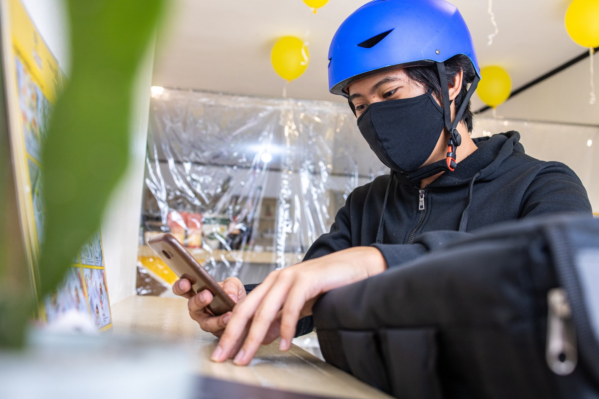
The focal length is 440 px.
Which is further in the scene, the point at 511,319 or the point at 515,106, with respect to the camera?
the point at 515,106

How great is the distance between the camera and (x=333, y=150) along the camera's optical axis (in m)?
3.02

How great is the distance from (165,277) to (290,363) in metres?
2.39

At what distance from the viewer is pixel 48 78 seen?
17.7 inches

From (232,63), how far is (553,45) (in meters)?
2.39

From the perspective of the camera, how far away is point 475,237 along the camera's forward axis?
0.92 ft

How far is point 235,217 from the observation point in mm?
2902

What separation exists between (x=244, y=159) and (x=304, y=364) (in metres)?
2.54

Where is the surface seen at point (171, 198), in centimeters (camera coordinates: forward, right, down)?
(282, -82, -1)

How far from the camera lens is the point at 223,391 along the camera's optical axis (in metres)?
0.25

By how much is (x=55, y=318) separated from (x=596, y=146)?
12.5ft

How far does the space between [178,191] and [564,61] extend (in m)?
3.03

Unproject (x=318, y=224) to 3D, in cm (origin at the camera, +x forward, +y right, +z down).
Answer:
(291, 12, 17)

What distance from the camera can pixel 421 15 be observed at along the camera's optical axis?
3.60 ft

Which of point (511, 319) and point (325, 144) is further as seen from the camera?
point (325, 144)

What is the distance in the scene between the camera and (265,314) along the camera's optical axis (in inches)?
17.1

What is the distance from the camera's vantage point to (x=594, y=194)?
3291 millimetres

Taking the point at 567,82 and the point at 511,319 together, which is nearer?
the point at 511,319

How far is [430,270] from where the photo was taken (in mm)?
286

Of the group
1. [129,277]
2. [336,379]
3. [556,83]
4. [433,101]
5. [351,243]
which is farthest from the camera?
[556,83]

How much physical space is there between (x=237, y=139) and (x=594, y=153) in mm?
2636

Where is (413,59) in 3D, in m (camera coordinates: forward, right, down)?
(1.04, 0.27, -0.33)

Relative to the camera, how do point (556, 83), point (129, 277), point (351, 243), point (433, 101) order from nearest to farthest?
point (433, 101), point (351, 243), point (129, 277), point (556, 83)
